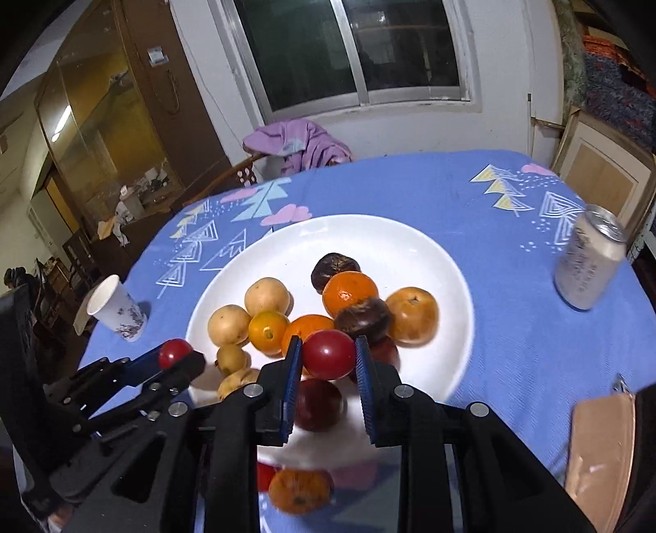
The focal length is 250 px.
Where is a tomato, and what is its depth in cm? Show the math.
Position in the image: (329, 350)
Endpoints: (329, 329), (329, 380)
Apparent span = 380 - 329 = 51 px
Real span ~ 2.5 cm
Depth = focal length * real span / apparent span = 250 * 2.5 / 51 = 12.3 cm
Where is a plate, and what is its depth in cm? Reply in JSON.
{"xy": [395, 254], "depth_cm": 25.1}
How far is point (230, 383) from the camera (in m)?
0.158
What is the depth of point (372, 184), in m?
0.383
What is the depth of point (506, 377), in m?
0.153
